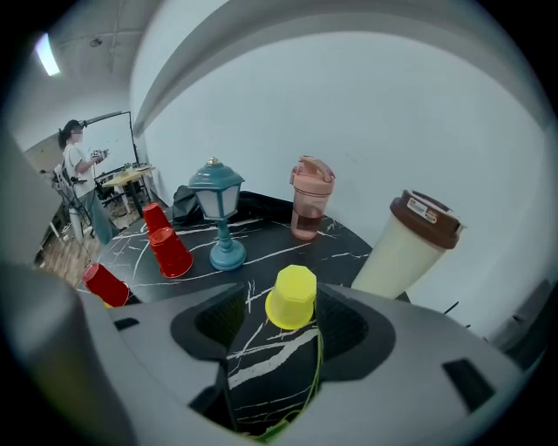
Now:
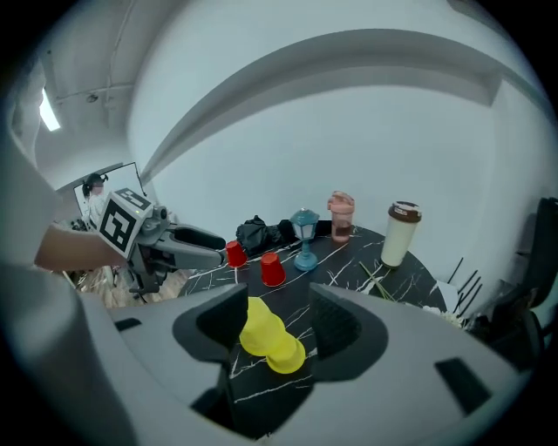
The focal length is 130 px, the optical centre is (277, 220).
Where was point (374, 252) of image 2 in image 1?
[346, 269]
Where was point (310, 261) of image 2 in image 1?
[231, 257]
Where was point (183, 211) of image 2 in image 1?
[167, 169]
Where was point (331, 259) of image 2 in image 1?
[273, 262]
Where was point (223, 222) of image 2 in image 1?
hidden
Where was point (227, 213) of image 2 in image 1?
hidden
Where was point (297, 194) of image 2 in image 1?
[268, 161]
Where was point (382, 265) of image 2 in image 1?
hidden
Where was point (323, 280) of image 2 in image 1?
hidden
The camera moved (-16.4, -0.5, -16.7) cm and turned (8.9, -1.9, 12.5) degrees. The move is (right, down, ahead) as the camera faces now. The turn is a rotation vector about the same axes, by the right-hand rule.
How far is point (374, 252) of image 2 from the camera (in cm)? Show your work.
Same point in image 1: (346, 269)
Lens distortion: too large to triangulate
Estimated depth: about 39.3 cm
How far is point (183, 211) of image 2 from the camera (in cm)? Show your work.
Same point in image 1: (167, 169)
Lens distortion: too large to triangulate
Estimated depth: about 149.0 cm
